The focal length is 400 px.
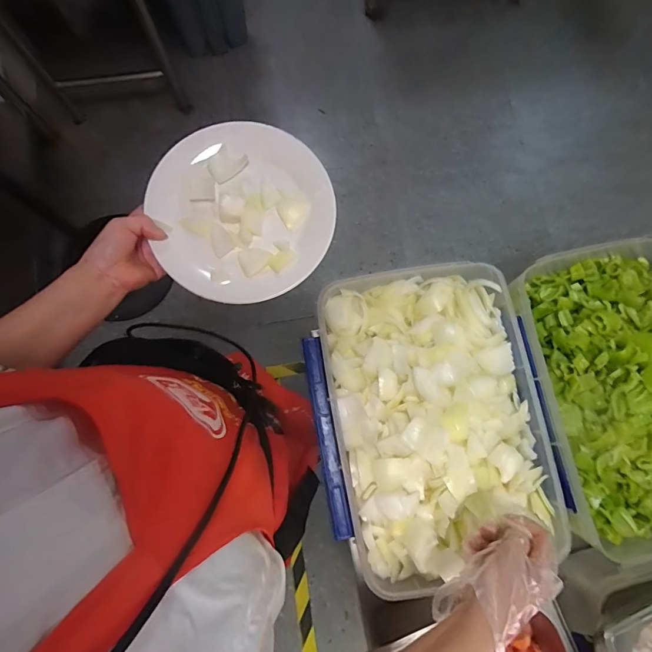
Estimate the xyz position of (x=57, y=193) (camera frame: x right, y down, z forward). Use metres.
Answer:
(-1.311, -0.646, 1.936)

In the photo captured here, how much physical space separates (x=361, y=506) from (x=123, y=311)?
159.1 centimetres

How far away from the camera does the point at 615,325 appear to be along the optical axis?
0.588 meters

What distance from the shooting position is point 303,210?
52.0cm

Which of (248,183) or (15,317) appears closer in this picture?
(15,317)

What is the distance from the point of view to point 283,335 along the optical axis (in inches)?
66.55

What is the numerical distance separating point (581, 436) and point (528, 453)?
0.088 metres

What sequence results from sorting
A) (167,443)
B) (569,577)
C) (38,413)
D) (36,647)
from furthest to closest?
(569,577) > (167,443) > (38,413) > (36,647)

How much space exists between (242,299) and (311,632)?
1.485 meters

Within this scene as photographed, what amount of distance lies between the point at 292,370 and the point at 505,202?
1357 millimetres

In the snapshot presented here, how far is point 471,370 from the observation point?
0.580 metres

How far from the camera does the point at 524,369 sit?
0.591 metres

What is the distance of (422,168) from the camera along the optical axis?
219.7 cm

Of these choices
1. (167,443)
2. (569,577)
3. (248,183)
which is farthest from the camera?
(569,577)

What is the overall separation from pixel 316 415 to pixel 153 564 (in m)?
0.367

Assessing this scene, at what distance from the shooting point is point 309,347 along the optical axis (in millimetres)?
601

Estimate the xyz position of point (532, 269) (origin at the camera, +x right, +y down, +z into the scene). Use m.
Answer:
(0.322, -0.089, 0.618)

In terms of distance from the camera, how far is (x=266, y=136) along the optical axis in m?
0.541

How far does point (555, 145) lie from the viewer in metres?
2.099

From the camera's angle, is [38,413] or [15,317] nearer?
[38,413]

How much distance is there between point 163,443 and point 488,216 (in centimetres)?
199.2

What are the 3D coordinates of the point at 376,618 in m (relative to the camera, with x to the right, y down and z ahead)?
(0.082, 0.480, 0.648)

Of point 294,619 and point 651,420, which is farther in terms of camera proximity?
point 294,619
